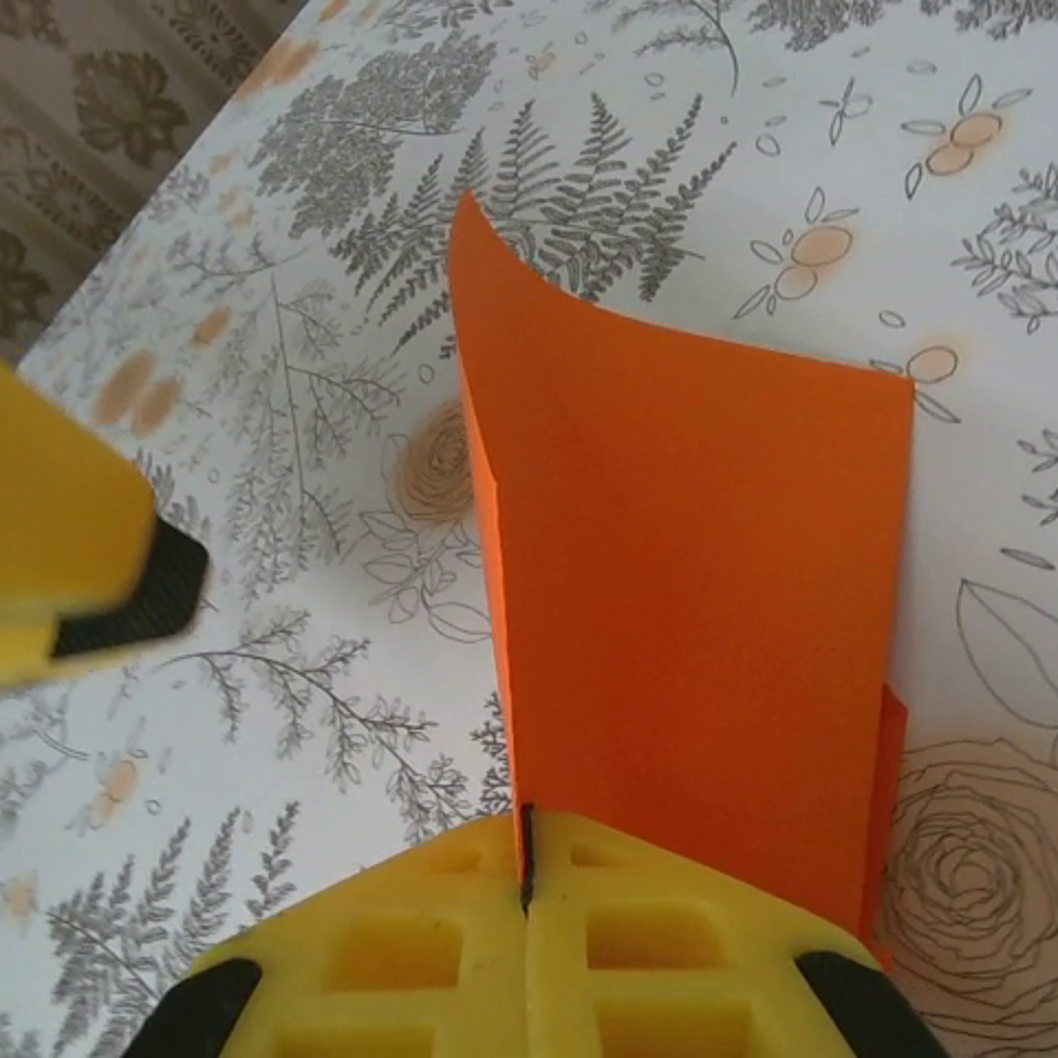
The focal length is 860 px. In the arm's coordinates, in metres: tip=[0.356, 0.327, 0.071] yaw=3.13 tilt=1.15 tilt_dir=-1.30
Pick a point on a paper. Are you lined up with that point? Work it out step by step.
Paper: at (693, 538)
Spot straight below the gripper: (719, 939)
Error right in the image ≈ 0.013 m (measured in the arm's xy plane; from this camera angle, the point appears left of the landing spot)
Error up in the image ≈ 0.056 m
Image right, in the arm's axes = (cos(yaw), sin(yaw)) = (cos(3.13), sin(3.13)) = (-1.000, 0.012)
Image up, in the arm's axes = (-sin(yaw), cos(yaw)) = (-0.012, -1.000)
Move = error right * image right + error up * image up = 0.013 * (-1.000, 0.012) + 0.056 * (-0.012, -1.000) = (-0.014, -0.056) m
New position = tip + move = (0.356, 0.327) + (-0.014, -0.056) = (0.342, 0.271) m
Distance to move = sqrt((-0.014)^2 + (-0.056)^2) = 0.058 m
Lined up (within 0.02 m)? 0.058 >= 0.02, so no
